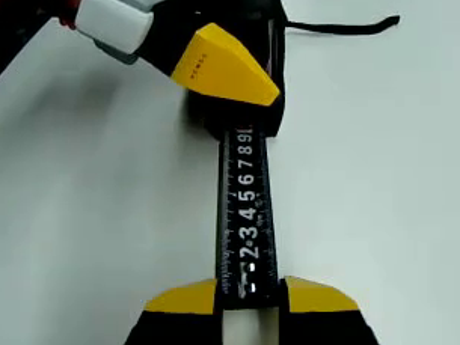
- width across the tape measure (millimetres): 23
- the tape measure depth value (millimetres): 113
